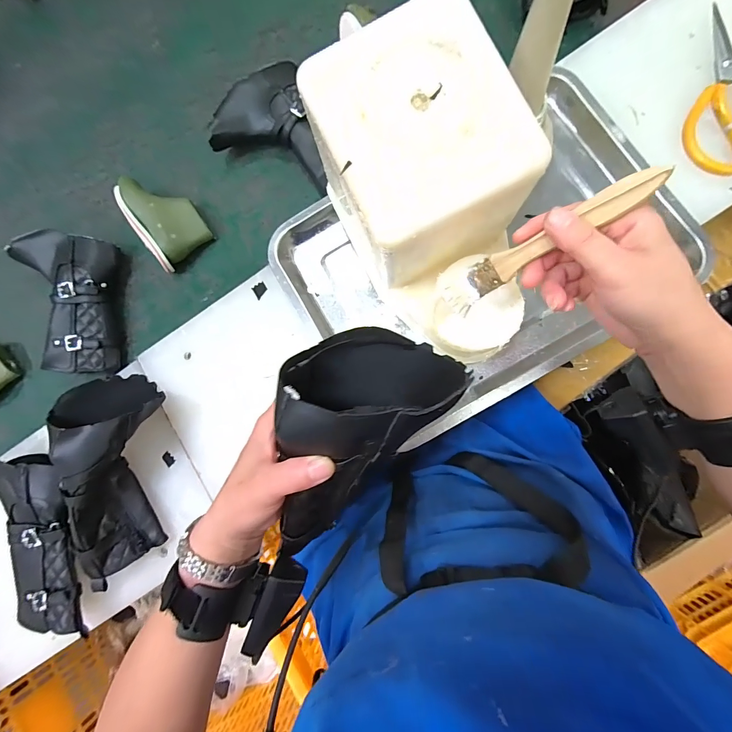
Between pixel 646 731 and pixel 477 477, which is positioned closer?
pixel 646 731

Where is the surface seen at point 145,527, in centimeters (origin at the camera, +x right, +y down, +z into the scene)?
(-24.6, 18.0, 38.9)

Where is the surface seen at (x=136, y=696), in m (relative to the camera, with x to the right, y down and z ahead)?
(-0.157, 0.225, 0.238)

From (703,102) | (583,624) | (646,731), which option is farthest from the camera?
(703,102)

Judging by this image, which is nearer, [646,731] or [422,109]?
[646,731]

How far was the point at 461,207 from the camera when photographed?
0.769 ft

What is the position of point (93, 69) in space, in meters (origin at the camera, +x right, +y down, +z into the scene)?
(-0.432, -0.469, 0.552)

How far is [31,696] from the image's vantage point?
62.8cm

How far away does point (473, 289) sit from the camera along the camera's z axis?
255 mm

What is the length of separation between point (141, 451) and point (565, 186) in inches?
22.22

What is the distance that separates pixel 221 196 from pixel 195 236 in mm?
80

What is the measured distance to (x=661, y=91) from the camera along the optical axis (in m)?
0.382

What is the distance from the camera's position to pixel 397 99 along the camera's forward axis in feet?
0.764

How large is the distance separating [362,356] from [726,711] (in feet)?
0.795

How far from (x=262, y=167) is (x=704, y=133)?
519 mm

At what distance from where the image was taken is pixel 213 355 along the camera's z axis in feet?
1.425

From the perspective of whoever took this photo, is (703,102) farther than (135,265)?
No

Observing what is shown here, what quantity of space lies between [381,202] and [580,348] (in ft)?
0.805

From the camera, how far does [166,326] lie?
488mm

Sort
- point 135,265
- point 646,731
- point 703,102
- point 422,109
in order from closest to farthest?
1. point 646,731
2. point 422,109
3. point 703,102
4. point 135,265

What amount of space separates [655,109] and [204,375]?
59.2cm

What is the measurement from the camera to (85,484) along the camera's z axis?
35.0 cm

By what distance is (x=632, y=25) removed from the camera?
398 millimetres
